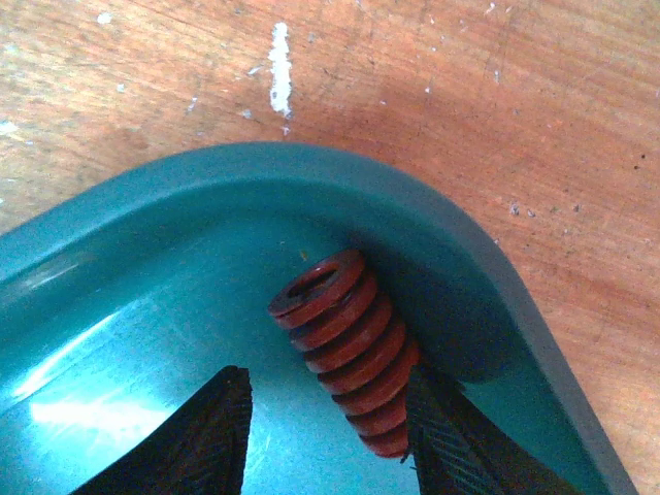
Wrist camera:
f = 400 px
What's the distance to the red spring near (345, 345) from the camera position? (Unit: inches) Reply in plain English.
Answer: Roughly 3.9 inches from the viewpoint.
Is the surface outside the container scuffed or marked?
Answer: Yes, it has pale marks
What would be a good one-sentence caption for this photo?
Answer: A red coil spring lies in the corner of a teal tray, near the robot's black gripper fingers.
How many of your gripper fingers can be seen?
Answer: Two
